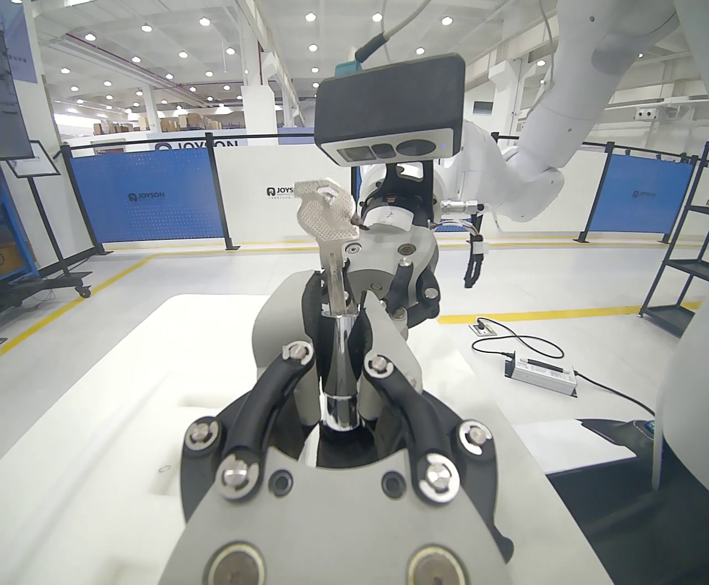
From the camera, how far is the chrome lock seen at x=339, y=366?
Answer:
11.7cm
From the camera, how far is the key seen at x=324, y=213?
Answer:
11.8cm
From the camera, how far is the spot at pixel x=266, y=61?
Answer:
392.9cm
